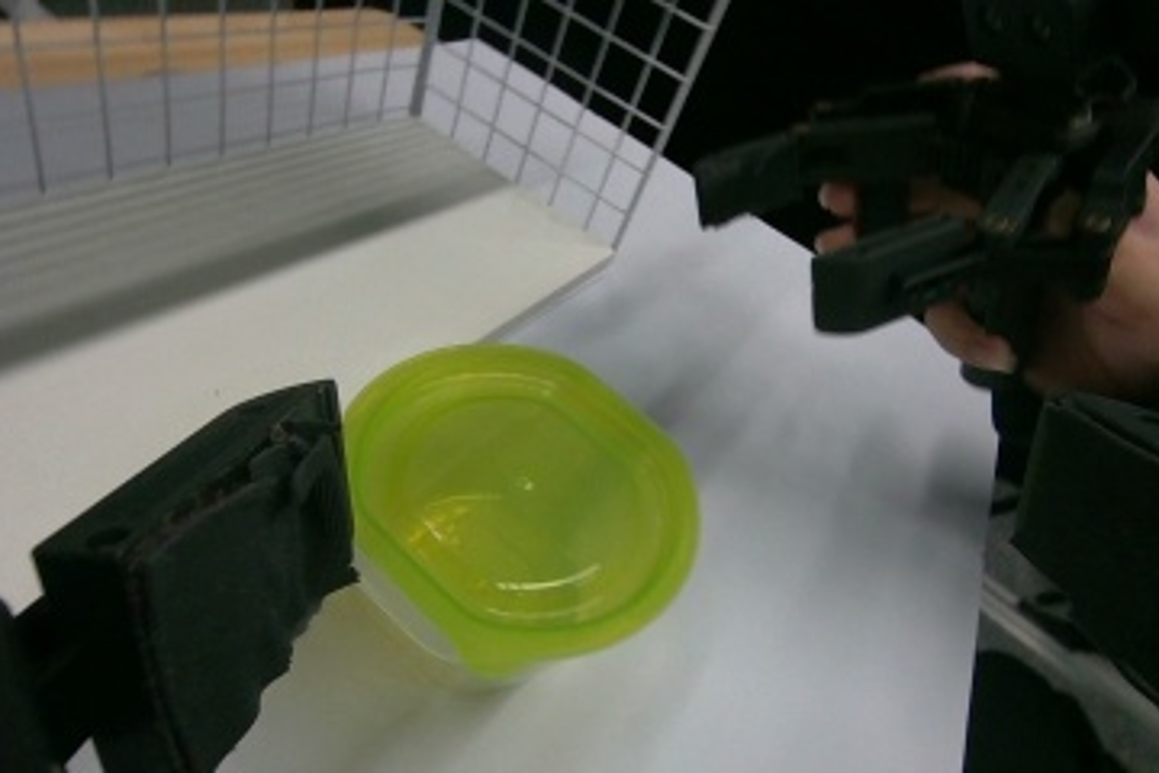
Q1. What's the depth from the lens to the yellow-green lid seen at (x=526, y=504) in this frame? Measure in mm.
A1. 199 mm

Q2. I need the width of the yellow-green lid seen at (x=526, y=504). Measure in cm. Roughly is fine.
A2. 10 cm

